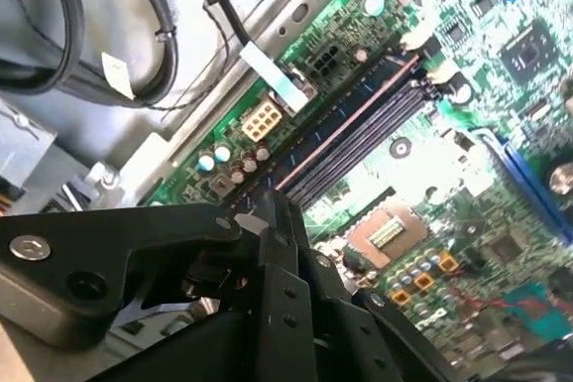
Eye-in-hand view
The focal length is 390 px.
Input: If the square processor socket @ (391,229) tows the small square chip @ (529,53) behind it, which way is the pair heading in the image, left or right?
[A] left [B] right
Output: A
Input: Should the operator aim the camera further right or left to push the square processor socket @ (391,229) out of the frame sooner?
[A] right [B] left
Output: B
